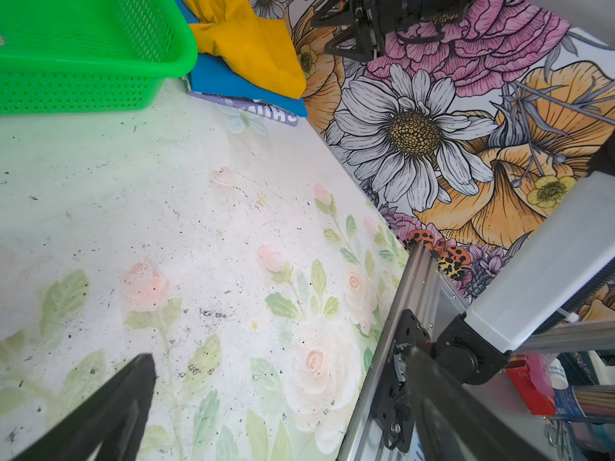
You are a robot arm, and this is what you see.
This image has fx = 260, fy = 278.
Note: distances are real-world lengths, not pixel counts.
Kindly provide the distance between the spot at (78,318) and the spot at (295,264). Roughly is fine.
0.25 m.
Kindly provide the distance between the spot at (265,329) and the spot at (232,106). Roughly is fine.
0.35 m.
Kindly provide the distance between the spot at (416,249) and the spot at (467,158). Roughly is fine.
0.21 m.
